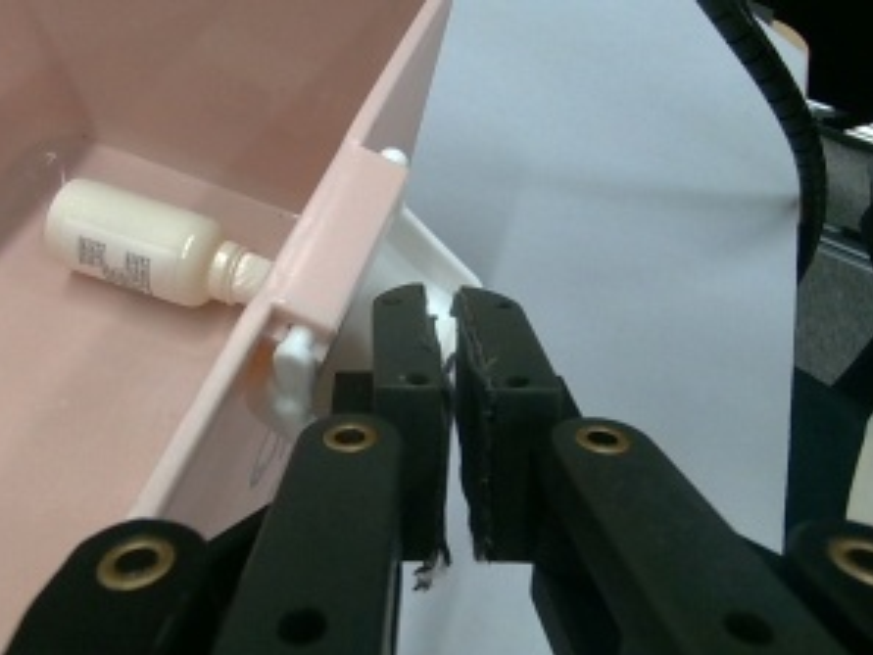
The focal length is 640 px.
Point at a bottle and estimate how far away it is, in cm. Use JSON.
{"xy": [124, 239], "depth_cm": 20.6}
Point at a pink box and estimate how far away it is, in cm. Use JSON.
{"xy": [16, 403], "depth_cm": 19.6}
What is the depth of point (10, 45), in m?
0.217
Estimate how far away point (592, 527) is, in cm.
6.5
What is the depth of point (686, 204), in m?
0.291
